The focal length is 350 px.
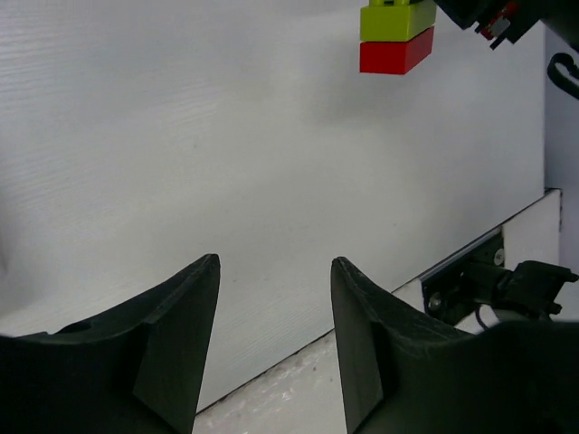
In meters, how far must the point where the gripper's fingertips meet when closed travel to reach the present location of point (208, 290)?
0.030

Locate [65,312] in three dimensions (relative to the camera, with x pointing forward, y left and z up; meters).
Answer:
(0.290, 0.183, -0.074)

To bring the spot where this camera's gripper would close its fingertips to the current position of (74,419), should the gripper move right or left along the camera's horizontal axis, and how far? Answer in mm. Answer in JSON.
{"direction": "left", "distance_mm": 29}

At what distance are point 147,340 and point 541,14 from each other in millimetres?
225

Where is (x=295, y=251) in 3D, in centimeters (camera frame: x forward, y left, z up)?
(39.2, -1.0, -3.2)

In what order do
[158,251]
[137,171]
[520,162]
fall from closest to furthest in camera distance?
[137,171] → [158,251] → [520,162]

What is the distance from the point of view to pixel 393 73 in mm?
229

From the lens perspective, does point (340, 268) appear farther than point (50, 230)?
No

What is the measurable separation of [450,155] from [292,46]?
0.278m

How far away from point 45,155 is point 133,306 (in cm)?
23.6

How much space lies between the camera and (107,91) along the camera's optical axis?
276 millimetres

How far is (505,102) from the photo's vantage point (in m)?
0.535

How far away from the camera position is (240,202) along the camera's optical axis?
349 mm

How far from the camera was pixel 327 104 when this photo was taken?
37.9 cm

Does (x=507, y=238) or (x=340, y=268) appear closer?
(x=340, y=268)

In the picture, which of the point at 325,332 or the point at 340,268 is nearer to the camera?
the point at 340,268

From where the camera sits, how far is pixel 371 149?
42.0 centimetres

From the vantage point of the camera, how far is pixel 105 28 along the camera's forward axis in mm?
268

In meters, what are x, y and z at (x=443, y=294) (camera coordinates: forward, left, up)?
(0.527, -0.237, -0.108)

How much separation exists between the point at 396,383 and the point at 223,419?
385mm

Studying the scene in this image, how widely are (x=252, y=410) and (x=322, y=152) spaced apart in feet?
0.996

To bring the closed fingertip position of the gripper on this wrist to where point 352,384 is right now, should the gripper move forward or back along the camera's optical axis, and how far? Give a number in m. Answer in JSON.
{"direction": "back", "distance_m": 0.047}

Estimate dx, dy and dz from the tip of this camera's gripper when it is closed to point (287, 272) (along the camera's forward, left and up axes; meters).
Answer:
(0.243, -0.007, -0.039)

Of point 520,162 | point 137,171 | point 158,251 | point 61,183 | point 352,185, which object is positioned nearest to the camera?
point 61,183

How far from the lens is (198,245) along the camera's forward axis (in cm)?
33.6

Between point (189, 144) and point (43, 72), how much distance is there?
0.379 feet

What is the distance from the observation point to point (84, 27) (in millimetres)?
261
